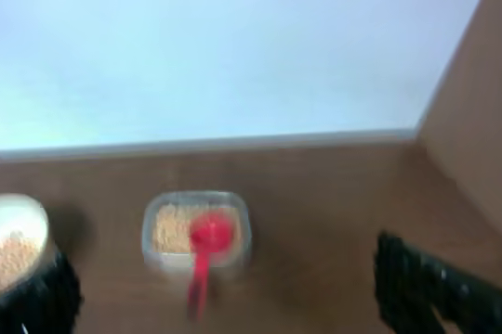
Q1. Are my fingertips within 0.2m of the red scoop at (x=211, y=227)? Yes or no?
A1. no

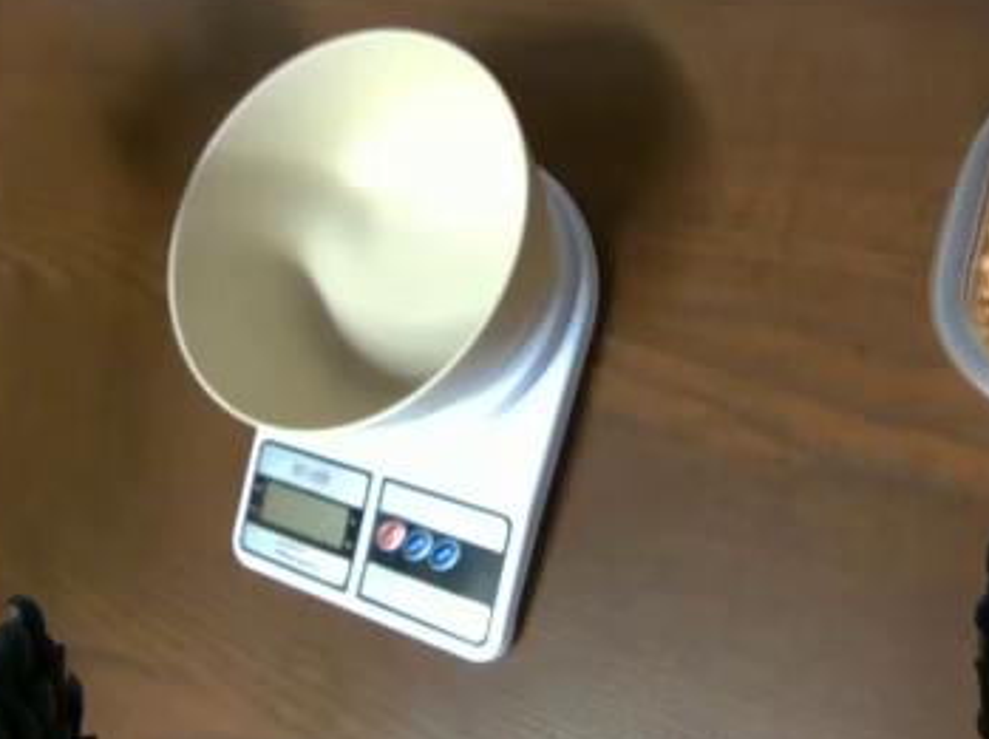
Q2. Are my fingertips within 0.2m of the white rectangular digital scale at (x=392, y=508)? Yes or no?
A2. no

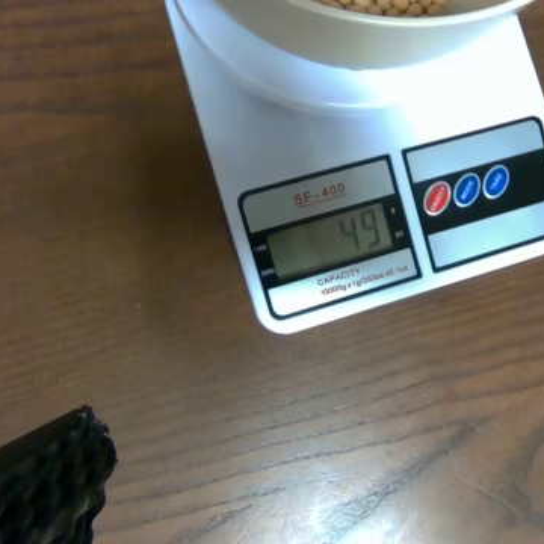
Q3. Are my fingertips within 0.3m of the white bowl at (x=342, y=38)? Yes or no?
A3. yes

